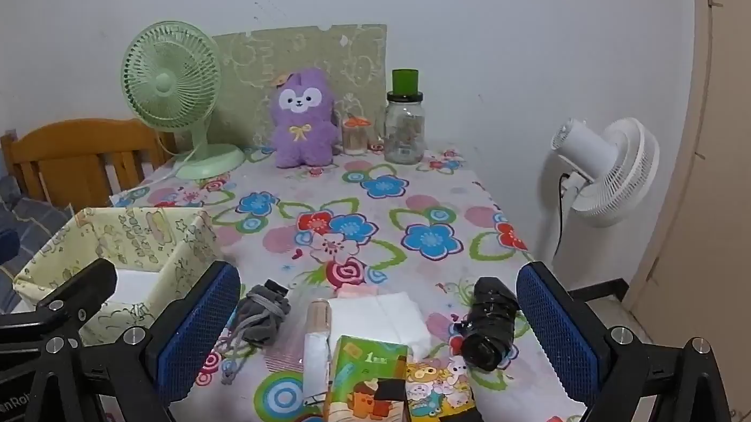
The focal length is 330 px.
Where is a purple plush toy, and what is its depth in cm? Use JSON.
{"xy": [305, 134], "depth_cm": 64.4}
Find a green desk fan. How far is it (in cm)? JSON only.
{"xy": [171, 64], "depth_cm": 48.6}
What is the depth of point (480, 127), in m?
0.799
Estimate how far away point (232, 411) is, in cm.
19.4
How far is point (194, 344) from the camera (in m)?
0.071
